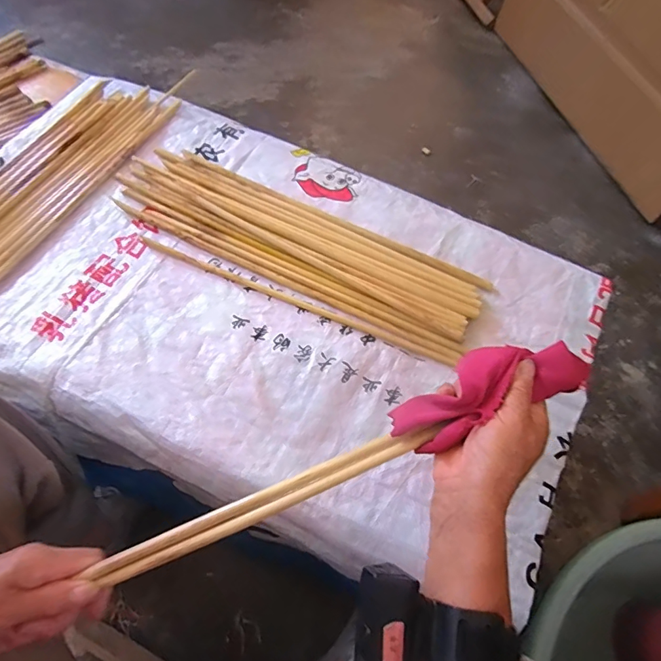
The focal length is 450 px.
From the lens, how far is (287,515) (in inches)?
17.57

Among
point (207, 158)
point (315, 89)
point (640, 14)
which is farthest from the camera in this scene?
point (315, 89)

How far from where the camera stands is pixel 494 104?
119.8 cm

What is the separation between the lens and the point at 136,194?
2.014 ft

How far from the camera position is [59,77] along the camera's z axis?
0.820 metres

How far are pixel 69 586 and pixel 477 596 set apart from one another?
271 millimetres

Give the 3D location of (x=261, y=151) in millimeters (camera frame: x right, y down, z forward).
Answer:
(-100, -256, 673)

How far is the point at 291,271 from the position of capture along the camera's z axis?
1.887ft

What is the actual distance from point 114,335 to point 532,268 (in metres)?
0.523

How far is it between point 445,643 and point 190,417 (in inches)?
12.62

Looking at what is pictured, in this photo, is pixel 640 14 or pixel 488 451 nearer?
pixel 488 451

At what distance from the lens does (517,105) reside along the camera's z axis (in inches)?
47.82

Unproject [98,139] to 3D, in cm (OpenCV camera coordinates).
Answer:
(-32.6, -26.5, 65.1)

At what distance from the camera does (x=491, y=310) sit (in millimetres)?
564

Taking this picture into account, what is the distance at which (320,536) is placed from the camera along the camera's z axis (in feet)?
1.443

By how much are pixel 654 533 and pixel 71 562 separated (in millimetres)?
628

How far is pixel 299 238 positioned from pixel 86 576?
0.425 m

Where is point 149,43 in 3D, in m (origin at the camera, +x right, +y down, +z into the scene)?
(-0.467, -0.735, 1.213)

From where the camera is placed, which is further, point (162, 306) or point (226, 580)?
point (226, 580)

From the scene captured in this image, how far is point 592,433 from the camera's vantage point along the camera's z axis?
32.12 inches

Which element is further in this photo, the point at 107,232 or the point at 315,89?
the point at 315,89

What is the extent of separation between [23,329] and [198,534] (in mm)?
356

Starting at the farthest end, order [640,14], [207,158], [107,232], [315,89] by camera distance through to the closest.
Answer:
[315,89] → [640,14] → [207,158] → [107,232]
